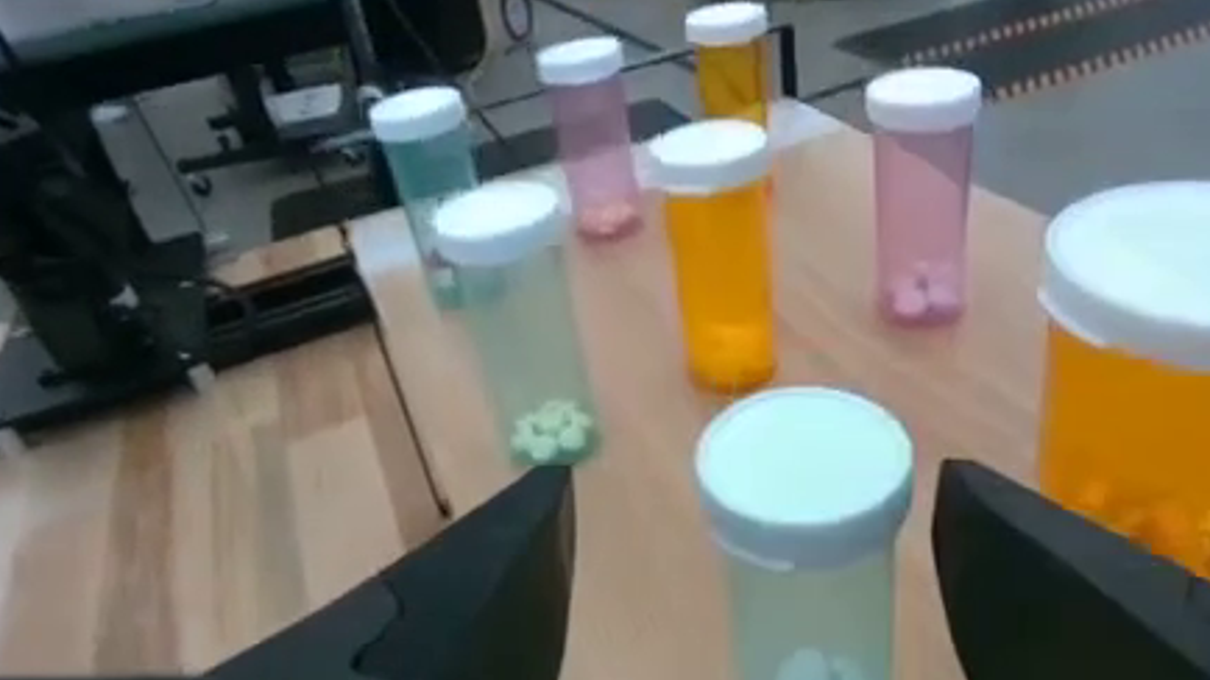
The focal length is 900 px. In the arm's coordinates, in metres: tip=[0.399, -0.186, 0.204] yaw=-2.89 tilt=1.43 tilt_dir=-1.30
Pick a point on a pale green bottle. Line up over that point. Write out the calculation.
Pale green bottle: at (807, 592)
Spot straight below the gripper: (759, 498)
Gap right in the picture ≈ 0.004 m
Gap up in the picture ≈ -0.009 m
Picture right, in the arm's axes = (cos(yaw), sin(yaw)) = (cos(-2.89), sin(-2.89)) = (-0.969, -0.249)
Picture up, in the arm's axes = (-sin(yaw), cos(yaw)) = (0.249, -0.969)
Move = gap right × picture right + gap up × picture up = 0.004 × (-0.969, -0.249) + (-0.009) × (0.249, -0.969) = (-0.006, 0.008) m
Target = tip + move = (0.399, -0.186) + (-0.006, 0.008) = (0.393, -0.178) m
Length of the move = √((-0.006)² + 0.008²) = 0.010 m
Lined up before the move (within 0.02 m)? 0.010 < 0.02, so yes
